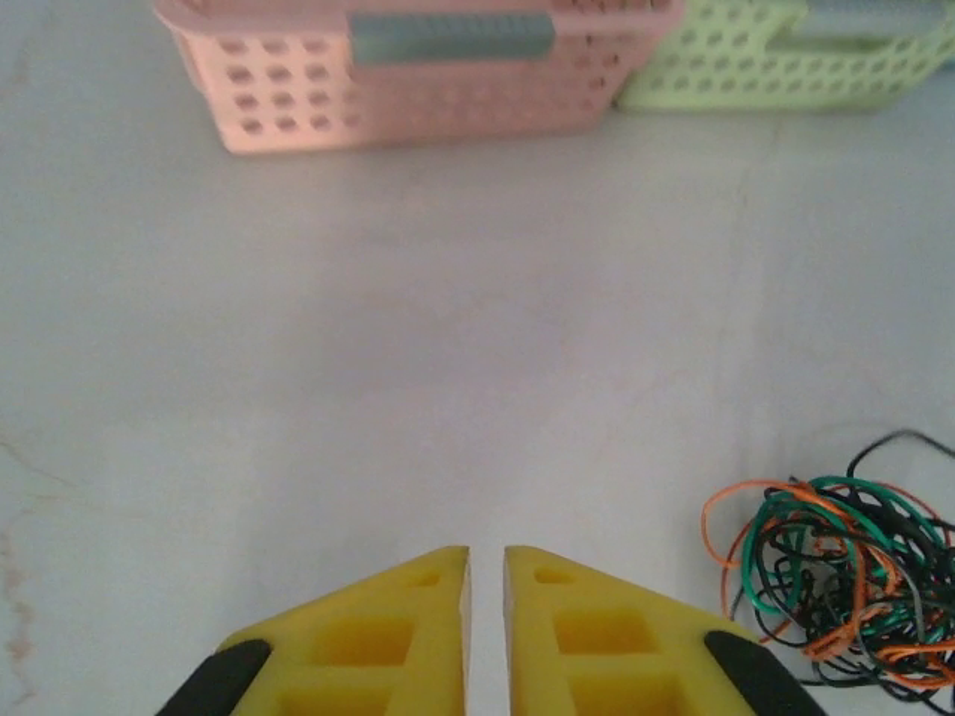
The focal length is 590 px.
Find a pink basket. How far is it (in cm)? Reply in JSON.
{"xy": [279, 78], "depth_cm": 22.8}
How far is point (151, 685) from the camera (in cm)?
20.4
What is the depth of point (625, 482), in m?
0.260
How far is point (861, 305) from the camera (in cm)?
31.8
